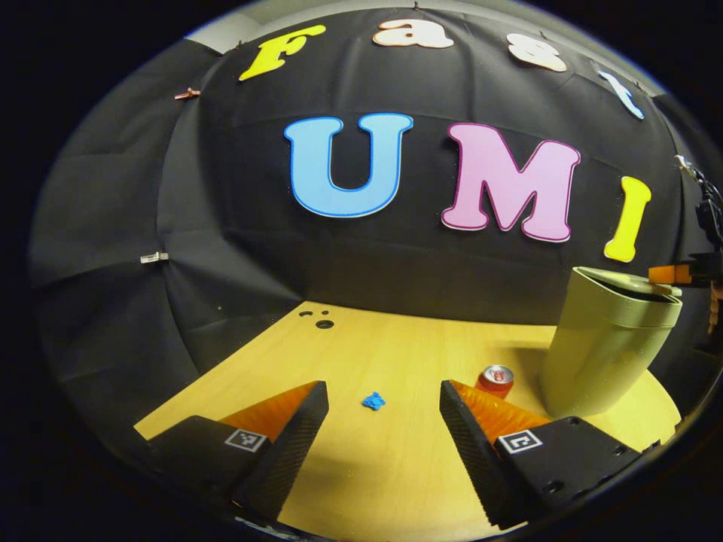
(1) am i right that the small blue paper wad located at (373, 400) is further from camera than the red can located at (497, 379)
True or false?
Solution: true
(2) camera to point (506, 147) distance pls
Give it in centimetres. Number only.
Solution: 42.1
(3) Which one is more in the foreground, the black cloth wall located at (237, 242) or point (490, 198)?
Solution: point (490, 198)
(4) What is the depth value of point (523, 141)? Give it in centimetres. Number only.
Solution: 39.8
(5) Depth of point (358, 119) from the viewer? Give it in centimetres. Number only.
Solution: 49.3
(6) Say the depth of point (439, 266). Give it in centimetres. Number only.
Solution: 60.1
